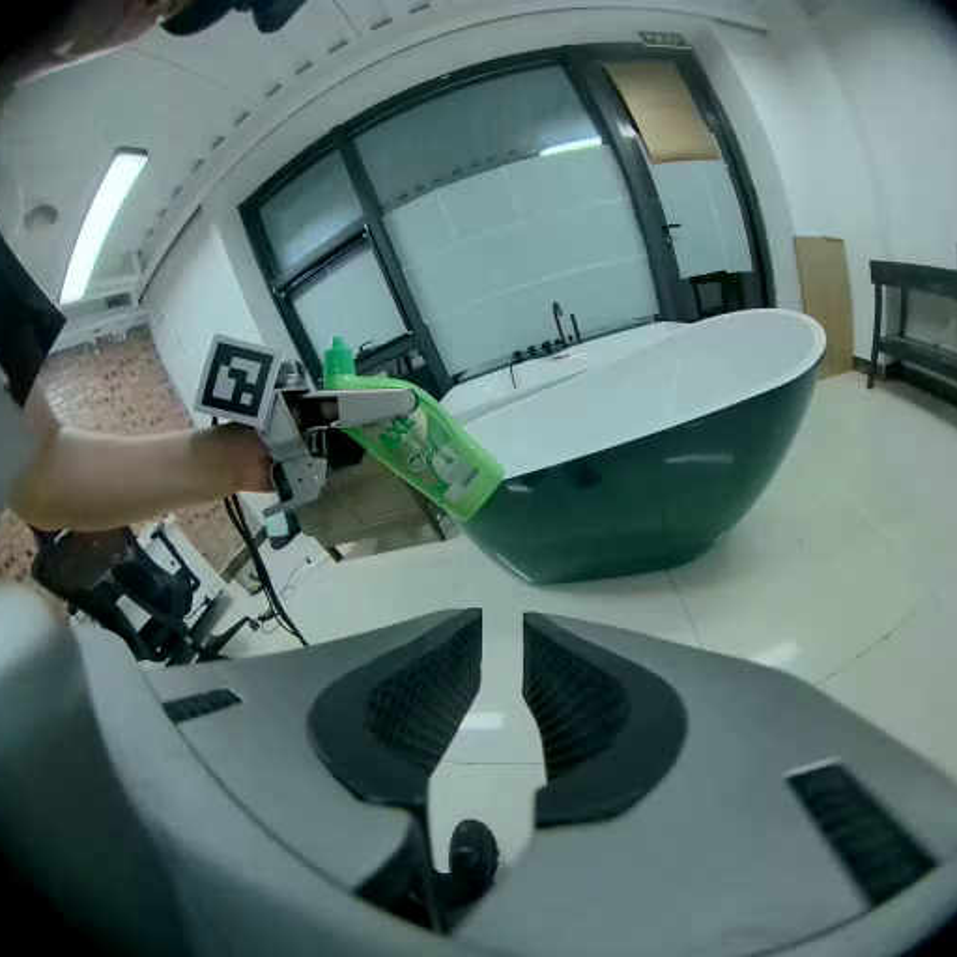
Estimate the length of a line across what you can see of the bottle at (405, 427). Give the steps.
Real span ≈ 8.5 cm
Endpoints: (379, 461), (430, 397)
Apparent span = sqrt((430 - 379)^2 + (461 - 397)^2) = 82 px
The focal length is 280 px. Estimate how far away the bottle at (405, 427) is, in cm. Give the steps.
Distance = focal length * real span / apparent span = 280 * 8.5 / 82 = 29.0 cm
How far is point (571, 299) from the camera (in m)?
1.586
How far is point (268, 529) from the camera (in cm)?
193.1
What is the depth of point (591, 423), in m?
1.064
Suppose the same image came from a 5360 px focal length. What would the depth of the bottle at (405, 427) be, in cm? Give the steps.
Distance = focal length * real span / apparent span = 5360 * 8.5 / 82 = 555.6 cm
